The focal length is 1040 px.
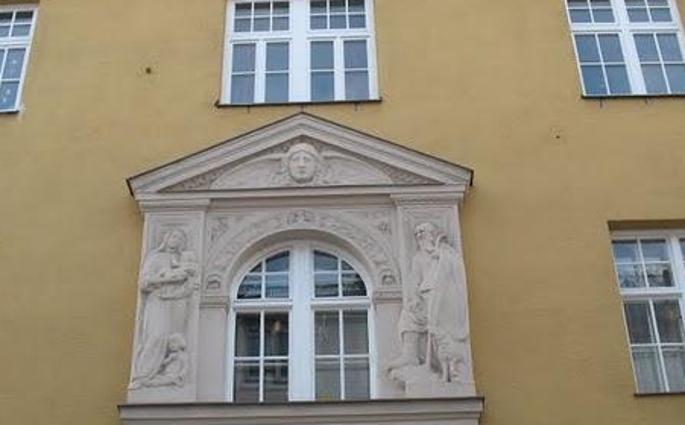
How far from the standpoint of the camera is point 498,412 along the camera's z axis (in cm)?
896

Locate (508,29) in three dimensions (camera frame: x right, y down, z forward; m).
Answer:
(1.82, -2.01, 11.59)

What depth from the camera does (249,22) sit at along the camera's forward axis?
39.2 ft

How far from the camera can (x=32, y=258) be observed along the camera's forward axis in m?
9.92

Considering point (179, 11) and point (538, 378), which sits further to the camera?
point (179, 11)

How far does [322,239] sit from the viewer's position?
394 inches

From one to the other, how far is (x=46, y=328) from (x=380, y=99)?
13.6ft

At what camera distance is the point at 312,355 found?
9343mm

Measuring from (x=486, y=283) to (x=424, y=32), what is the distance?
327cm

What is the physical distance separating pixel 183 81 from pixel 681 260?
543 cm

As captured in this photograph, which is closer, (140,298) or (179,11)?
(140,298)

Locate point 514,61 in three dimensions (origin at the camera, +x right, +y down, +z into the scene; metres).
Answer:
(1.84, -1.62, 11.29)

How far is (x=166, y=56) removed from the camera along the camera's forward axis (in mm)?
11427

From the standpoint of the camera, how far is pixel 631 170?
10.4 meters

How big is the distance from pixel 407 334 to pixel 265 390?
136 cm

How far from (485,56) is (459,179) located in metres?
1.88

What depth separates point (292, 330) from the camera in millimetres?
9468

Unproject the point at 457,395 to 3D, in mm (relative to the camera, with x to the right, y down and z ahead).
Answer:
(978, 1552, 8801)

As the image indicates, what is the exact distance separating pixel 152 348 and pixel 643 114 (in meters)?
5.54

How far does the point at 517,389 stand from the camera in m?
9.08
